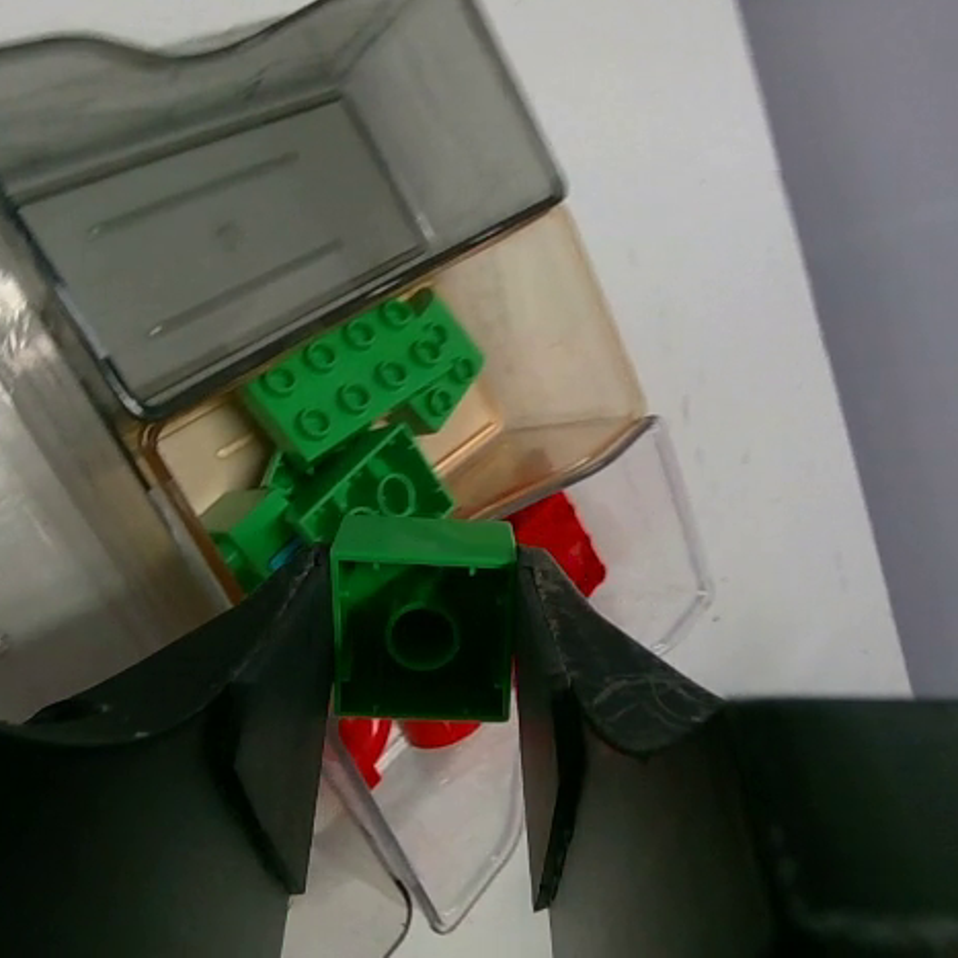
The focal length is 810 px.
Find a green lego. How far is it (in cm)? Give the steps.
Location: (421, 587)
Opposite edges: (417, 716), (425, 519)
Size in the image = sqrt((425 - 417)**2 + (716 - 519)**2) = 197 px
Physical size ~ 3.5 cm
Distance from the camera = focal length * physical size / size in the image = 810 * 3.5 / 197 = 14.4 cm
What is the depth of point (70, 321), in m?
0.16
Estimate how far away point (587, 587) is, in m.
0.33
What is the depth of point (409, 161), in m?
0.29
